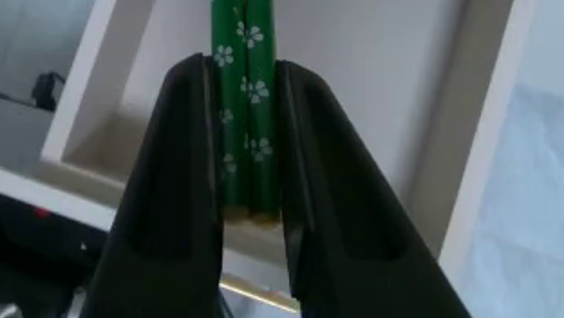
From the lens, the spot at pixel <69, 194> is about 44.8 centimetres away.
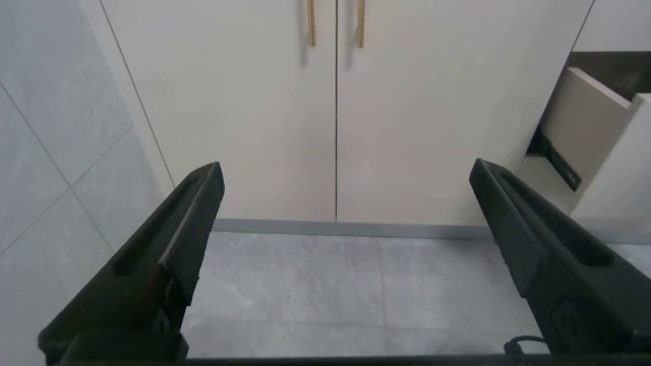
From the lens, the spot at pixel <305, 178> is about 81.9 centimetres away.
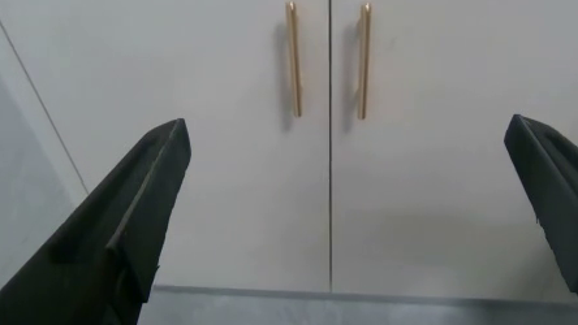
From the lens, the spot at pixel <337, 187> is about 68.8 centimetres away.
